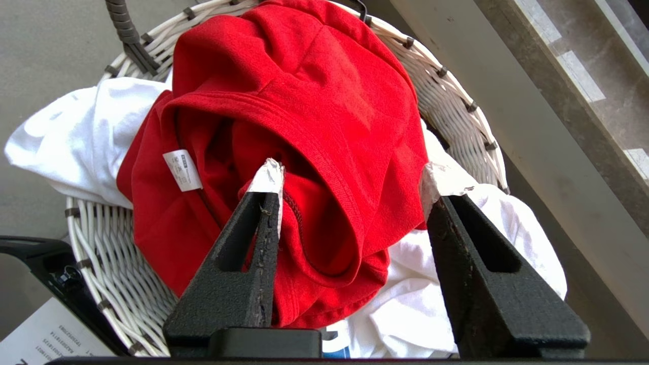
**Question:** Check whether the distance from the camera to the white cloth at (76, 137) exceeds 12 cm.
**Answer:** Yep.

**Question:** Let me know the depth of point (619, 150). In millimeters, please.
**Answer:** The camera is 375 mm from point (619, 150).

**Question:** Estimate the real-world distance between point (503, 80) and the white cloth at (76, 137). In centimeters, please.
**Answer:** Roughly 49.1 cm in a straight line.

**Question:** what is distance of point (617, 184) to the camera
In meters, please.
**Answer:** Somewhere near 0.403 m.

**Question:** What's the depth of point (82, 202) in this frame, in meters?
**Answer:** 0.264 m.

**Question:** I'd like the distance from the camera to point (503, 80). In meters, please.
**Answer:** About 0.450 m.

